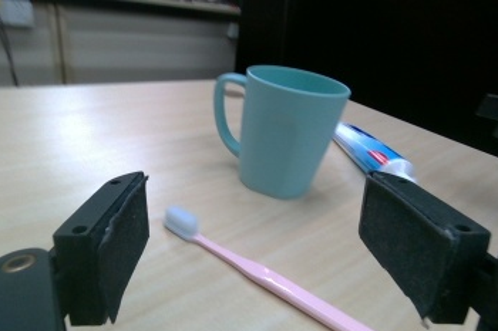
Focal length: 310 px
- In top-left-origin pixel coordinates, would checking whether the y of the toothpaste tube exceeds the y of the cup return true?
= yes
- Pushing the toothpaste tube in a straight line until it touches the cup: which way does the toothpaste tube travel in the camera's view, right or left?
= left
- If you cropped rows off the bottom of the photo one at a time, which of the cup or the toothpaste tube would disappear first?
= the toothpaste tube
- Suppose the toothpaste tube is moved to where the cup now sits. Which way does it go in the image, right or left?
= left
